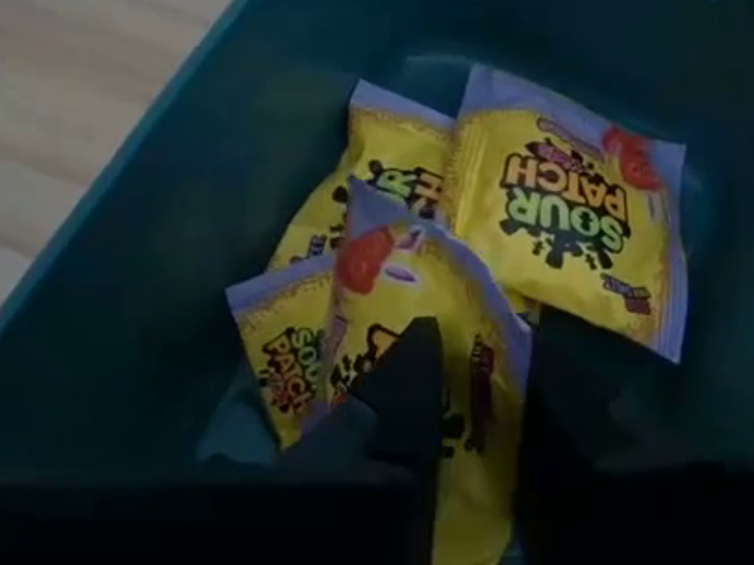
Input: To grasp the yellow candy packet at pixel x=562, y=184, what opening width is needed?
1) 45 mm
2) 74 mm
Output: 2
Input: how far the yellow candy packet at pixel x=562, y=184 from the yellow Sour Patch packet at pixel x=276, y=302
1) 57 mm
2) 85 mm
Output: 2
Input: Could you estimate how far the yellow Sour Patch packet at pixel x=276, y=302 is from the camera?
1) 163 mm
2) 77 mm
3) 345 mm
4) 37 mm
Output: 1
